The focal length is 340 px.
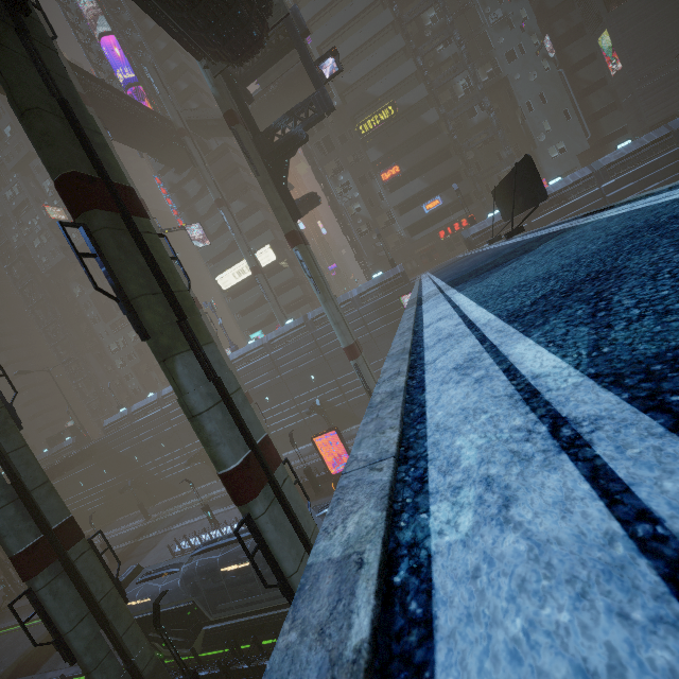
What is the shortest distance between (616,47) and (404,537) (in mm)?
55052

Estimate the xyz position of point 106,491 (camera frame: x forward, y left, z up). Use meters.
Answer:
(50.97, 34.96, -22.86)

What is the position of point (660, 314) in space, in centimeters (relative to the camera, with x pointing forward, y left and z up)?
(157, -149, 12)

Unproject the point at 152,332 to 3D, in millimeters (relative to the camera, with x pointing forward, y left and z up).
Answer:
(9305, 5132, 189)

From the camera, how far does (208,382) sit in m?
10.1

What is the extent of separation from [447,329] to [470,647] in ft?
10.1

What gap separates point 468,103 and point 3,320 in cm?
9700

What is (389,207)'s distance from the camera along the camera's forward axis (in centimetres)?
4522

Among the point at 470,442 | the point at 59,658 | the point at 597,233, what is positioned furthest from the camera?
the point at 59,658

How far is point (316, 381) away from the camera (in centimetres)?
3962

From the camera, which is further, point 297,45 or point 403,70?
point 403,70

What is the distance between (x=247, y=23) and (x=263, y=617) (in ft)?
96.3

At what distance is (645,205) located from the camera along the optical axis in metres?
5.02

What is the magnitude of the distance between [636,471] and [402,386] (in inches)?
60.7

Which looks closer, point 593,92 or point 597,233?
point 597,233

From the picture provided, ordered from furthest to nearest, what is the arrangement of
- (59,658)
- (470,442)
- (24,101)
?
(59,658)
(24,101)
(470,442)

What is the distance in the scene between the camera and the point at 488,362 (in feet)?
6.79

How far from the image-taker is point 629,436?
0.97 m

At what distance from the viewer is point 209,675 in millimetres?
15578

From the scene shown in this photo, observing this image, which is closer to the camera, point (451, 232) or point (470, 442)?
point (470, 442)

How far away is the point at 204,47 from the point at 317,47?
29765 millimetres

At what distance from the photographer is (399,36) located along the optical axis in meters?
38.8

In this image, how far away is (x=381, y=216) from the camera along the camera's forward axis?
46188 millimetres
